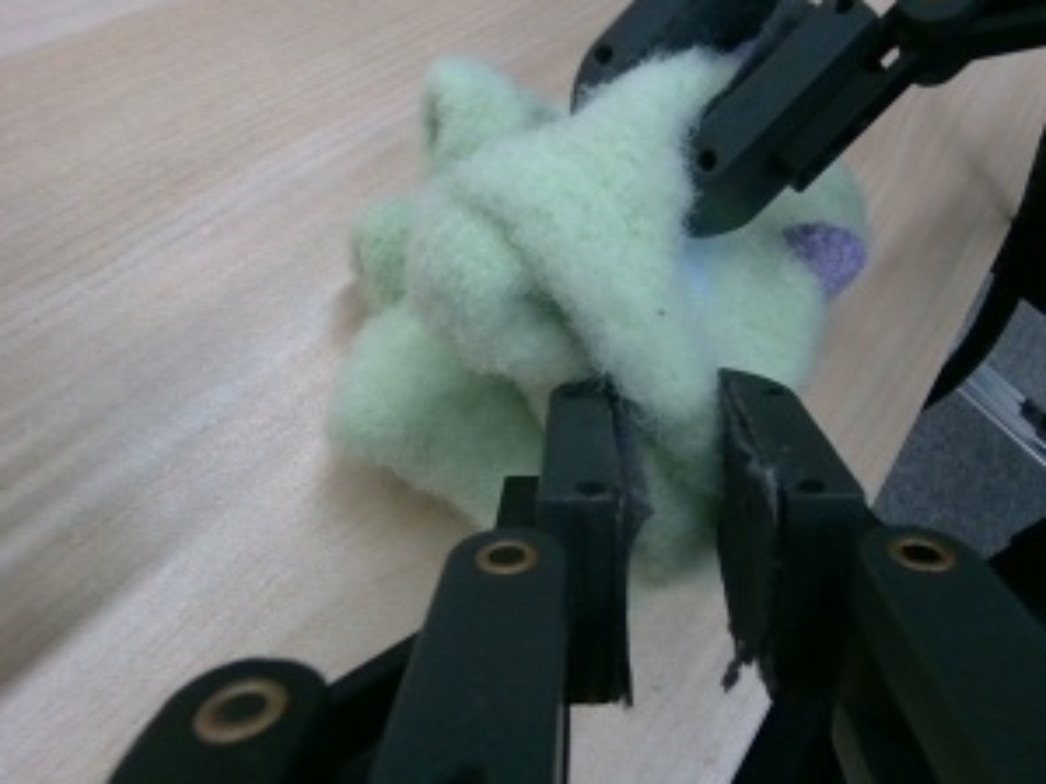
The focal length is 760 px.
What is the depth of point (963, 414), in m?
1.206
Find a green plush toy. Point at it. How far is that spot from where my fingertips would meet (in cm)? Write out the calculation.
Where the fingertips would meet: at (670, 432), depth ≈ 11.4 cm
Green plush toy: at (540, 281), depth ≈ 8.8 cm
Forward = object depth - fingertip depth = 8.8 - 11.4 = -2.6 cm
Right of the fingertips ≈ -1.7 cm
Down from the fingertips ≈ -1.9 cm
Distance = √(forward² + right² + down²) = √((-2.6)² + (-1.7)² + (-1.9)²) = 3.6 cm
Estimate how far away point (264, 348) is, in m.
0.137
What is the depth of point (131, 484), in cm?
11.9
